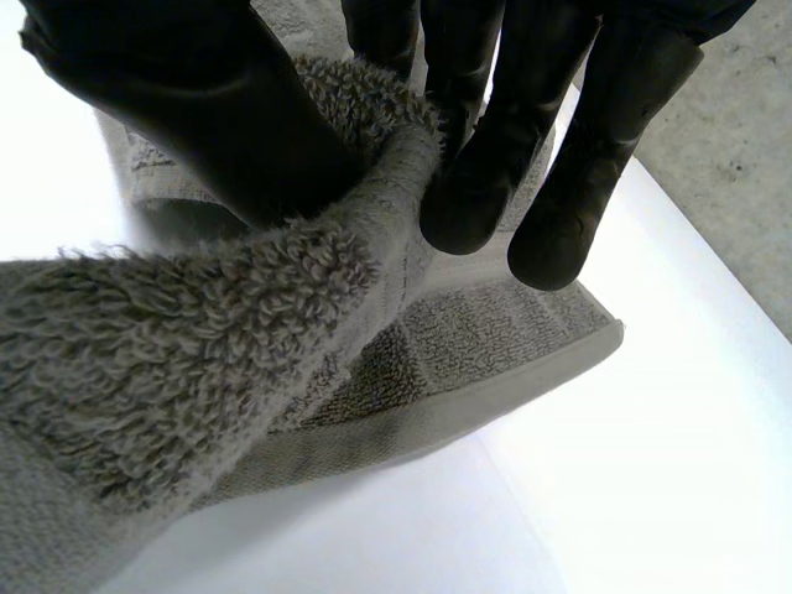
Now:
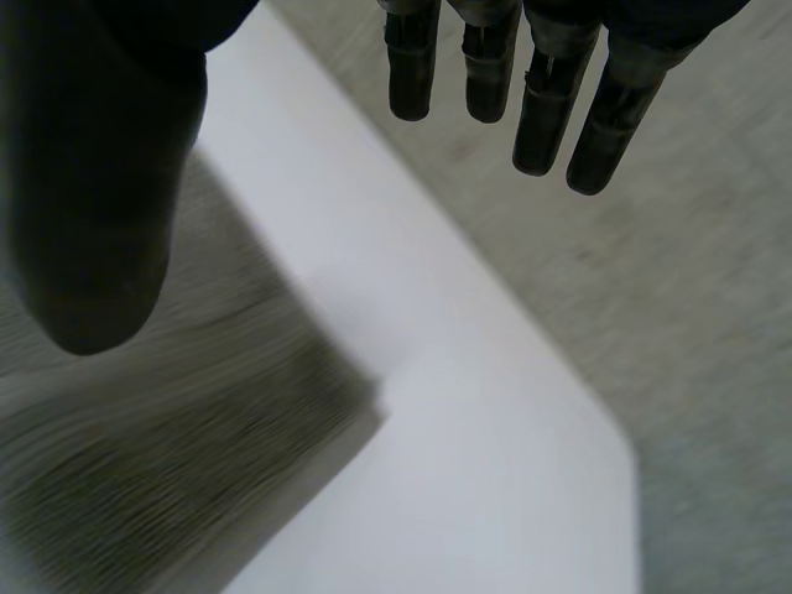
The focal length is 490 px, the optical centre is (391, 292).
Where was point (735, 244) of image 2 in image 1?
out of view
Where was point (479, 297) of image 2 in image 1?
[748, 328]
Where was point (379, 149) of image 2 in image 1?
[638, 169]
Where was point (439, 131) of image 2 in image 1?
[709, 152]
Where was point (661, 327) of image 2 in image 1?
out of view
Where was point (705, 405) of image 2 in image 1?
out of view
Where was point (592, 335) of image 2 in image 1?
out of view
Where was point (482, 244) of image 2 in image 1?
[748, 273]
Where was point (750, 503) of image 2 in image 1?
out of view
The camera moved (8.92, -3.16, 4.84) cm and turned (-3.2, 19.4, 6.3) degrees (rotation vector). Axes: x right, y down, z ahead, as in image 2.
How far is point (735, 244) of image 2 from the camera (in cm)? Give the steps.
Match in image 1: out of view, so can't triangulate
Depth by eye ≈ 52.4 cm
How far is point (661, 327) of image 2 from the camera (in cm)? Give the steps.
Match in image 1: out of view, so can't triangulate
Depth by eye ≈ 58.3 cm
